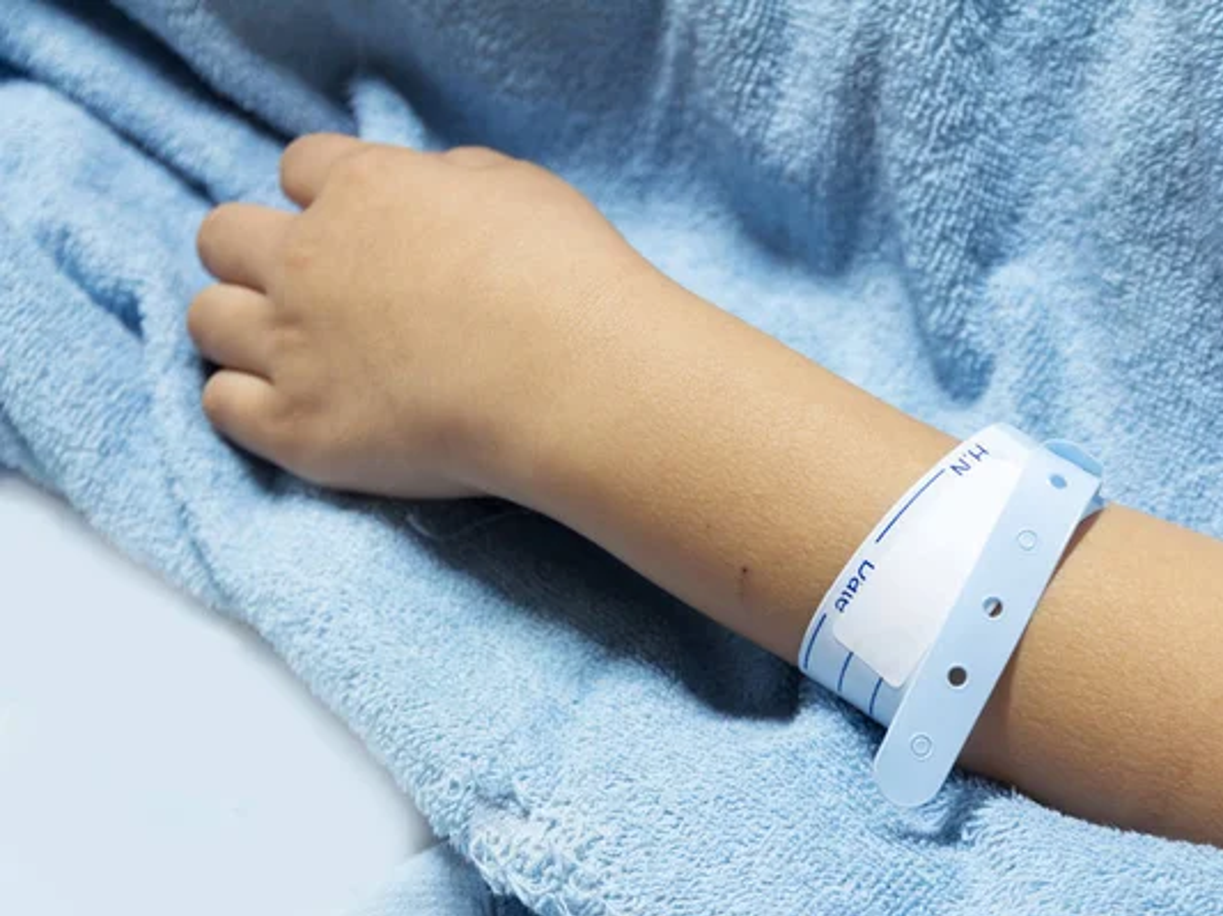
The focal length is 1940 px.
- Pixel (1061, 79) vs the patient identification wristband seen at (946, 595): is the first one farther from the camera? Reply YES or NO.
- YES.
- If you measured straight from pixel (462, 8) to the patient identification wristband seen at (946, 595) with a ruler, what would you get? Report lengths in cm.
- ~17.9 centimetres.
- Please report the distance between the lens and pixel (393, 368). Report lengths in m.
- ~0.385 metres.
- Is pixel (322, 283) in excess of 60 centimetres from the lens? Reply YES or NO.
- NO.
